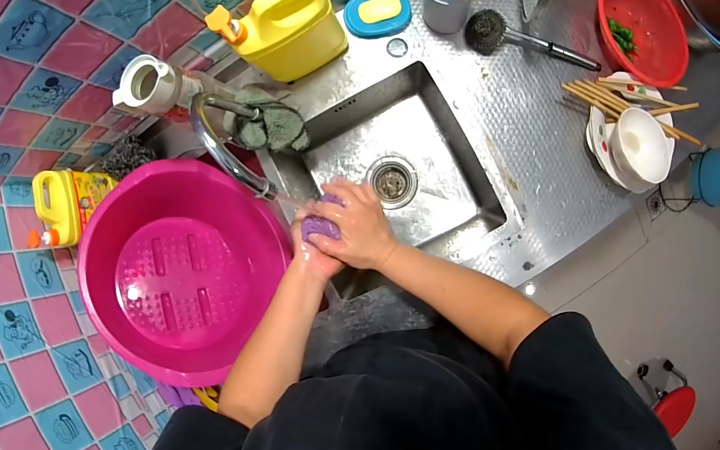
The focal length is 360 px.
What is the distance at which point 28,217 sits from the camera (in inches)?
20.21

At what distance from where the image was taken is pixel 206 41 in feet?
1.65

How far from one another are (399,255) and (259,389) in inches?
10.19

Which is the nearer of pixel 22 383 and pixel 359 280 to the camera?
pixel 22 383

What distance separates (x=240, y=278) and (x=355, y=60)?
527 mm

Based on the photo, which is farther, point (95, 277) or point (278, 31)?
point (95, 277)

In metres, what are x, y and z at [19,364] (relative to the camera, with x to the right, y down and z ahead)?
(-0.555, 0.271, 0.375)

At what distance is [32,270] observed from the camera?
0.48 meters

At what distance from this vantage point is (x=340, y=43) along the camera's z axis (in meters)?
0.54

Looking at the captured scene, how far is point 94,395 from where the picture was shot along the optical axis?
0.50m

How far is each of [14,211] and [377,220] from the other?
707 mm

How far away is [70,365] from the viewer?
0.48 metres

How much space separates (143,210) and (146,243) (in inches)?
3.23

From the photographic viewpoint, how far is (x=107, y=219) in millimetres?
536

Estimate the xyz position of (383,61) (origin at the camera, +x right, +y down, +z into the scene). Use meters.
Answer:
(0.046, -0.275, 0.575)

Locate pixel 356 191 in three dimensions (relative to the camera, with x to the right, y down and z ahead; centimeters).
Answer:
(-0.5, -4.9, 53.4)

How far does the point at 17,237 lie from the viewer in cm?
46.5

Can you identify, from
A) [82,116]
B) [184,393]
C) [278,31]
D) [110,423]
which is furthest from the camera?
[184,393]

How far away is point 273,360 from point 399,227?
0.44 m

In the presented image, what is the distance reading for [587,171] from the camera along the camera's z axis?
21.82 inches

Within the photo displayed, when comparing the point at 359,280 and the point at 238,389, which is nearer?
the point at 238,389

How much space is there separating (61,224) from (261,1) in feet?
1.77

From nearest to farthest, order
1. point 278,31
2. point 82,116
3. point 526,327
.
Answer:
point 526,327 < point 278,31 < point 82,116
